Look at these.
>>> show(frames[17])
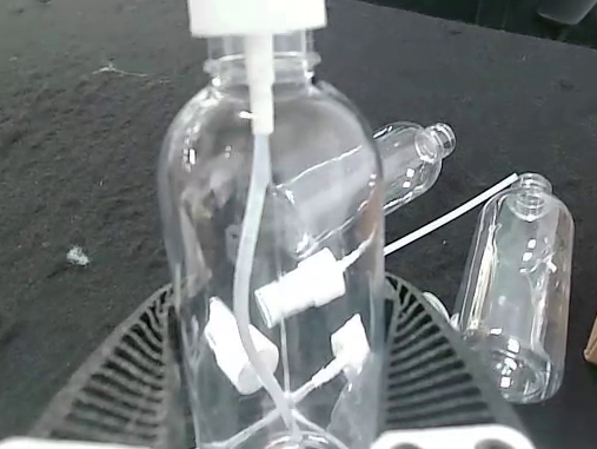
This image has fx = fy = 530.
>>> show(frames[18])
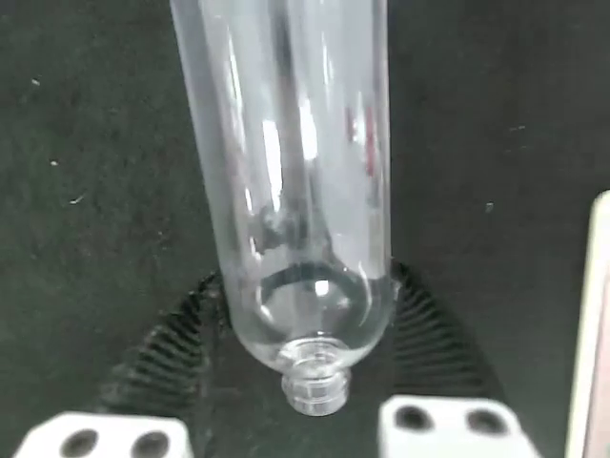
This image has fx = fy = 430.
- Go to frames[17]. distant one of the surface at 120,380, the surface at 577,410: the surface at 577,410
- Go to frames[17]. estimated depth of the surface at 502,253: 9.2 in
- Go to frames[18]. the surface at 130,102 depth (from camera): 4.8 in
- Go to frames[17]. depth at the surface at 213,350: 5.4 in
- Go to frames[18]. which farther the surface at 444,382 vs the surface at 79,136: the surface at 79,136
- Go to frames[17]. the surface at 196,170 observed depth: 5.0 in
